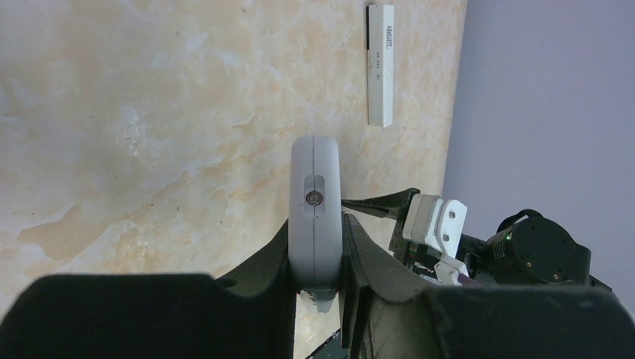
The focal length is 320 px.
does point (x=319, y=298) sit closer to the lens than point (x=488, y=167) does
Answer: Yes.
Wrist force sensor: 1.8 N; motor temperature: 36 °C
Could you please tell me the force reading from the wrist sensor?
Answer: 1.8 N
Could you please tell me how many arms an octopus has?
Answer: Eight arms
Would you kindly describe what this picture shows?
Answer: A robot gripper with pale grey fingertips points down over a beige, marble-patterned surface, with a long white box-like item near the top and a black and white mechanical device at the right.
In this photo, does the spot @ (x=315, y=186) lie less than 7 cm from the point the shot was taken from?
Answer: No.
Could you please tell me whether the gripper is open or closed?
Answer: The gripper appears to be closed.
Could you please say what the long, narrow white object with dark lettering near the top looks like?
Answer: A slim white box
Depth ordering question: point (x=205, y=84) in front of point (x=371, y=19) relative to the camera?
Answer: Yes.
